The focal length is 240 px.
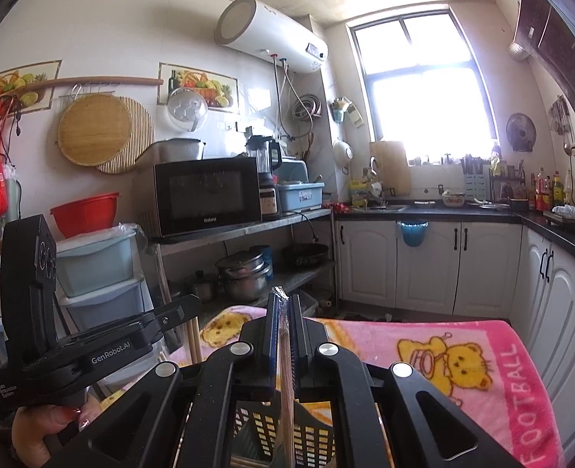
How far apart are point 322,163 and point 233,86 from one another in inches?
35.70

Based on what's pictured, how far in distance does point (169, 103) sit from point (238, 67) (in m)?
0.66

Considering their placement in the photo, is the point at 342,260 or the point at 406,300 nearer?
the point at 406,300

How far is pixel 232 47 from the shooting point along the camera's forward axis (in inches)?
47.41

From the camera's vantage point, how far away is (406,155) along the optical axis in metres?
1.71

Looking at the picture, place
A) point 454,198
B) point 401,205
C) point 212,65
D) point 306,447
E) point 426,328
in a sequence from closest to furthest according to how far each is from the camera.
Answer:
1. point 306,447
2. point 426,328
3. point 212,65
4. point 454,198
5. point 401,205

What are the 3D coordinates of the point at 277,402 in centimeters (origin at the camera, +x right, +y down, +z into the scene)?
(-0.8, 15.6, 18.2)

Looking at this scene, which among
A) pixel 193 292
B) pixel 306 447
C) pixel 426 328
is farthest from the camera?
pixel 193 292

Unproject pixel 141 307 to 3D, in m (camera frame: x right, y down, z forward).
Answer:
(-0.513, 0.255, 0.705)

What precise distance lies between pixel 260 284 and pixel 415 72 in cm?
213.2

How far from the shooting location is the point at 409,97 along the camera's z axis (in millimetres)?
1639

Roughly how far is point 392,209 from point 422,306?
66.1 centimetres

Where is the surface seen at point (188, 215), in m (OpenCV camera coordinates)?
(-0.342, -0.067, 0.782)

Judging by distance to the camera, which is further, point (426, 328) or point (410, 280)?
point (410, 280)

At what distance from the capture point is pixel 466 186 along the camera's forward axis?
55.20 inches

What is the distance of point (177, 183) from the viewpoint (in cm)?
75.3

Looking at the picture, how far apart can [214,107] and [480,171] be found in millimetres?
1906

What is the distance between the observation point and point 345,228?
1566 millimetres

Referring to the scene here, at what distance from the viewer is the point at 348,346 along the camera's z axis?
464 mm

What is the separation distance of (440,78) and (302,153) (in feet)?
4.76

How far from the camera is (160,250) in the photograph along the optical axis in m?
0.70

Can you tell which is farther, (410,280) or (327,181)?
(327,181)

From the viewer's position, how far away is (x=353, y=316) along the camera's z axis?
1.58 meters
